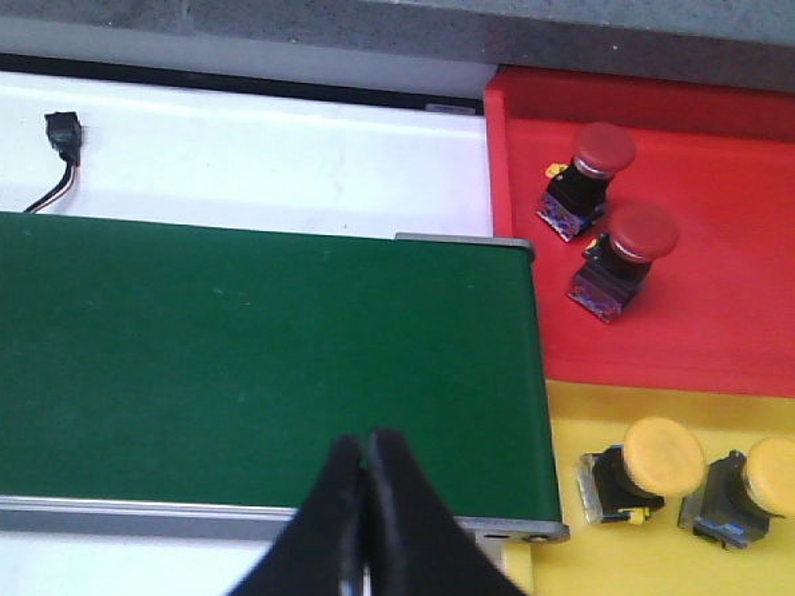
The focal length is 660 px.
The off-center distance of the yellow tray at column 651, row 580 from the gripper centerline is 5.7 inches right.
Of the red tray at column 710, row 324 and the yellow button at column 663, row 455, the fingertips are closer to the yellow button.
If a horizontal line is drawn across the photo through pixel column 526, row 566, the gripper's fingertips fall above it.
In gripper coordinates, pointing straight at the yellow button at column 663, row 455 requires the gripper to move down.
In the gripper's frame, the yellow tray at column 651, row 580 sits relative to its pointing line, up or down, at 7.2 inches down.
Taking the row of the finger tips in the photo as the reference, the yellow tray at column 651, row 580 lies below it.
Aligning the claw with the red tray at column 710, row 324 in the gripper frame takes 8.5 inches right and 3.5 inches down.
